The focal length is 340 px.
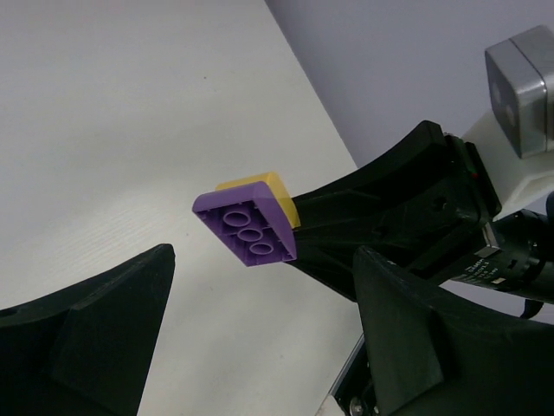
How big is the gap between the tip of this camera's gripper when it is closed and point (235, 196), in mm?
27

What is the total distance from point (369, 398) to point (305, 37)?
63.0 cm

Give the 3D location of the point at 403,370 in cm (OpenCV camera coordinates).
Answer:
(3.5, 4.2, 9.0)

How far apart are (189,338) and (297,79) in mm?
471

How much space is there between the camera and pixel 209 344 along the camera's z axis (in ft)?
1.222

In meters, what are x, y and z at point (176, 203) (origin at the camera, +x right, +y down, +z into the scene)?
(-0.112, -0.012, 0.391)

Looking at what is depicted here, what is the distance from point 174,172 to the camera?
40.0cm

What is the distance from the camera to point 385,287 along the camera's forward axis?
4.10 inches

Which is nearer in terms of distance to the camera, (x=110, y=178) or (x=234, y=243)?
(x=234, y=243)

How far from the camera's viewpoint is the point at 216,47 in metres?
0.499

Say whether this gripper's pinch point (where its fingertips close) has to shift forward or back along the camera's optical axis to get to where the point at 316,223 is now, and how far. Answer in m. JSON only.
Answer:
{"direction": "forward", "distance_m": 0.068}

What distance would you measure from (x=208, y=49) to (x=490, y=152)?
16.94 inches

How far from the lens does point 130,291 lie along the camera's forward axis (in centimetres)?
10.5

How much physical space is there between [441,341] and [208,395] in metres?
0.347

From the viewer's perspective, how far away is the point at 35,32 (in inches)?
13.31

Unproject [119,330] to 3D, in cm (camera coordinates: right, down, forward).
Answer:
(-4.5, 3.4, 9.8)

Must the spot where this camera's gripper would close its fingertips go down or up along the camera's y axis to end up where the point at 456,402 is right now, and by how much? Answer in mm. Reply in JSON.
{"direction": "down", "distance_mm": 21}

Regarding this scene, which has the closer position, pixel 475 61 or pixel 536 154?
pixel 536 154

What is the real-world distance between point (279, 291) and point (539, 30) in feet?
1.237

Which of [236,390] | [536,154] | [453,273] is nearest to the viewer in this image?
[536,154]

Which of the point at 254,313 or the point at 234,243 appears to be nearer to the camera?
the point at 234,243

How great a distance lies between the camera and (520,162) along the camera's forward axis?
0.150m

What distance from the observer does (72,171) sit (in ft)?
1.072

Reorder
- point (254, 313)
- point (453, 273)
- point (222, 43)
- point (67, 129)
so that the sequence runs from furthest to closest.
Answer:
point (222, 43) > point (254, 313) > point (67, 129) > point (453, 273)

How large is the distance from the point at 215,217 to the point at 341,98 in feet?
1.873

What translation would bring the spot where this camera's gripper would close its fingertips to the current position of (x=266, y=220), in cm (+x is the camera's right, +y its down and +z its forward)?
(0.2, -1.3, 1.8)

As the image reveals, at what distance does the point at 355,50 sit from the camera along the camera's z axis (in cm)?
60.4
